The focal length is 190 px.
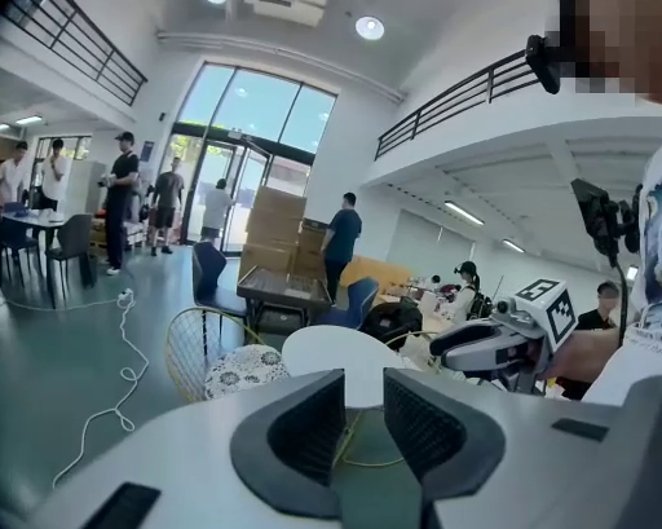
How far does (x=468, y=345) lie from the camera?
230mm

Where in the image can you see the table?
[335, 351]

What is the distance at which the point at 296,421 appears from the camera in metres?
0.063

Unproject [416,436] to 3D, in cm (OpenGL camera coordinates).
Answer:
(3.4, -7.4, -6.0)

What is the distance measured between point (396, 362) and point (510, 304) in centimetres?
74.7

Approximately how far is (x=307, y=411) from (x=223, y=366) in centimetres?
86.7

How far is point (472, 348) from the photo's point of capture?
22.1 cm

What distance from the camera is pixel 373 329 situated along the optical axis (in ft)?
5.271

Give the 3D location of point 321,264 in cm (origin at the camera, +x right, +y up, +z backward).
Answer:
(-16.0, 0.1, -318.6)

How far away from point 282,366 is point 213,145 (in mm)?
4469

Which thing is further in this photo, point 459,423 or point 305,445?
point 305,445

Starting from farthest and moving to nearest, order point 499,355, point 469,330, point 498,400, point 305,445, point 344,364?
1. point 344,364
2. point 469,330
3. point 499,355
4. point 305,445
5. point 498,400

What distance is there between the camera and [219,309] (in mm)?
1345

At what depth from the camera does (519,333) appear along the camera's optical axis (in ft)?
0.651

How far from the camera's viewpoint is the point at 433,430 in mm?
52

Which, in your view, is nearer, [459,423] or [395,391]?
[459,423]

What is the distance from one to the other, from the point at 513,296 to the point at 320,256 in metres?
2.955

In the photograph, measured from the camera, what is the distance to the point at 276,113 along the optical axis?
3526 mm
